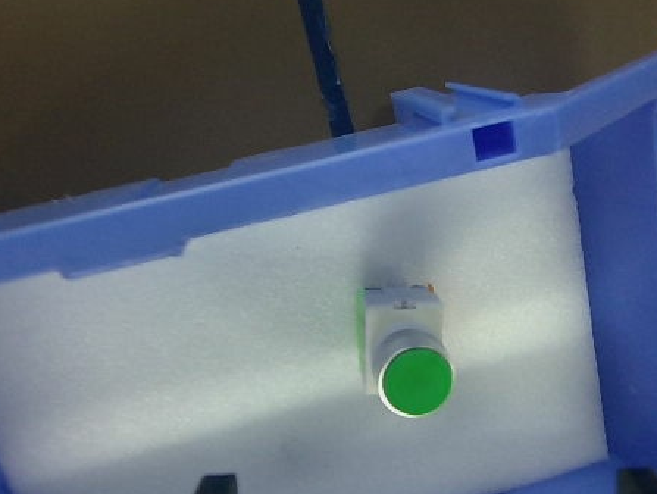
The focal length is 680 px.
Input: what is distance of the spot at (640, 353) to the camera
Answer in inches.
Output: 11.4 inches
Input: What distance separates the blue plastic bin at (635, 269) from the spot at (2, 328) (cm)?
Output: 27.3 centimetres
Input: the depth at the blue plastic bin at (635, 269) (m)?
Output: 0.276 metres
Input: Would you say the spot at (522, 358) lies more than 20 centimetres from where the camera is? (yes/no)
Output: yes
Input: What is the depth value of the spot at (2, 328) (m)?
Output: 0.307 metres
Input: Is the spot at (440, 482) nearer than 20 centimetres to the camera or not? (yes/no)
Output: no
